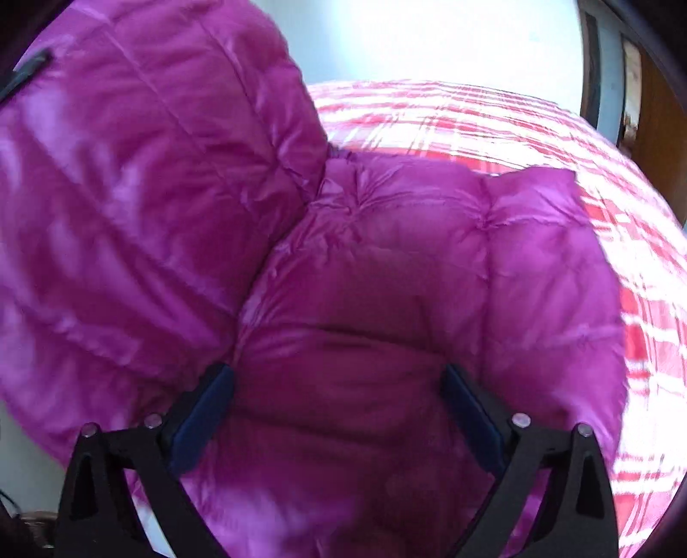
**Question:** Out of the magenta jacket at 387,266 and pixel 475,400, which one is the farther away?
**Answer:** The magenta jacket at 387,266.

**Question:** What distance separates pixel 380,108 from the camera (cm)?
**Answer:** 45.8 cm.

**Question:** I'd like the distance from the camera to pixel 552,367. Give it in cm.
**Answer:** 9.1 cm.

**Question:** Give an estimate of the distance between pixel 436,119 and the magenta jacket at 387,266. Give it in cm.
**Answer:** 38.2 cm.

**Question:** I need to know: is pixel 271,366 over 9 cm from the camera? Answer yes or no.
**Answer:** Yes.

